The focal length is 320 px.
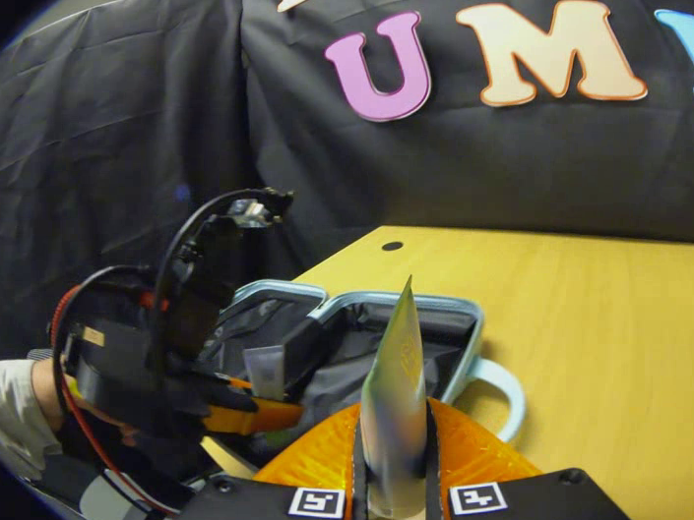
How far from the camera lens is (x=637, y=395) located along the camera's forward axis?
20.4 centimetres

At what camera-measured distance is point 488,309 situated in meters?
0.455

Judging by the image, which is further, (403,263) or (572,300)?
(403,263)

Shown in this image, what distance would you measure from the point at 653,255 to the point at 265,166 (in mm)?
1084

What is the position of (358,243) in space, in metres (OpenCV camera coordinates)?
(0.033, -0.054, 0.898)

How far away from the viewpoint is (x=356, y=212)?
2.973 ft

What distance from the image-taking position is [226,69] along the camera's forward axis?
0.810 meters

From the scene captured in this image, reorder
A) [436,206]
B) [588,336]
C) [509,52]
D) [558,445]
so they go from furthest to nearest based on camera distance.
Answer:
[436,206]
[509,52]
[588,336]
[558,445]

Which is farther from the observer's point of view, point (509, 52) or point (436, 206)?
point (436, 206)

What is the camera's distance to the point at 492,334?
40.0 cm

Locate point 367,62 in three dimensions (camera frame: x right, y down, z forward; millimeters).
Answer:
(29, -559, 639)

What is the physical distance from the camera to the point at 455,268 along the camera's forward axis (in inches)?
23.82

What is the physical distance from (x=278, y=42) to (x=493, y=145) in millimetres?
754

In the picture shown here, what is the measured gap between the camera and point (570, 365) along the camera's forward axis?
0.293m

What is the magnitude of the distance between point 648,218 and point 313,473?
29.86 inches

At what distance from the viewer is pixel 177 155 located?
775mm

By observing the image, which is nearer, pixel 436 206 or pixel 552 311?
pixel 552 311

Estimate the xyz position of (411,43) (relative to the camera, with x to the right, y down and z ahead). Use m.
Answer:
(0.124, -0.570, 0.553)

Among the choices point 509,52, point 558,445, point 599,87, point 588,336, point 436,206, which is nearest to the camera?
point 558,445

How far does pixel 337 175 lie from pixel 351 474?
0.871m

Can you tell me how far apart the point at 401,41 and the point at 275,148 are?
1.752ft

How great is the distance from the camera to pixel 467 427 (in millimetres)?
103

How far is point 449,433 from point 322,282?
0.672m
